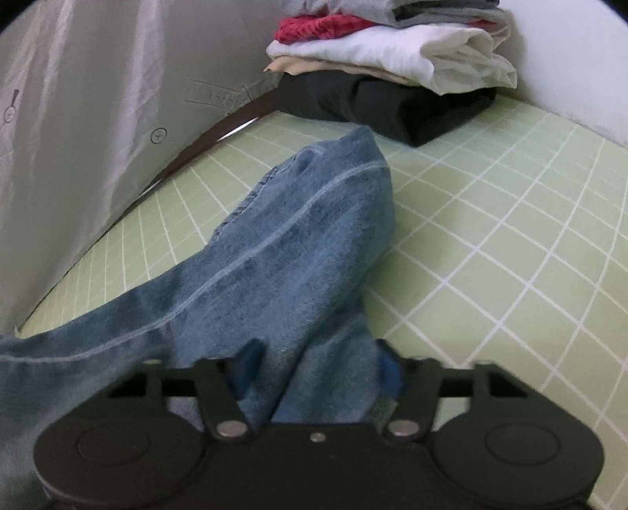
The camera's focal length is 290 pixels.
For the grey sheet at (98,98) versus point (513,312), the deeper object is the grey sheet at (98,98).
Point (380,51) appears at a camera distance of 7.9 inches.
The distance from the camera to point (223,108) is 15.9 inches.
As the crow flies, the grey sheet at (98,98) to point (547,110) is 25.7 inches.
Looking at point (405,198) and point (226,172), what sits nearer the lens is point (405,198).
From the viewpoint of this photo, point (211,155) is 17.5 inches away.
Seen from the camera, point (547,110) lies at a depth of 10.8 inches.
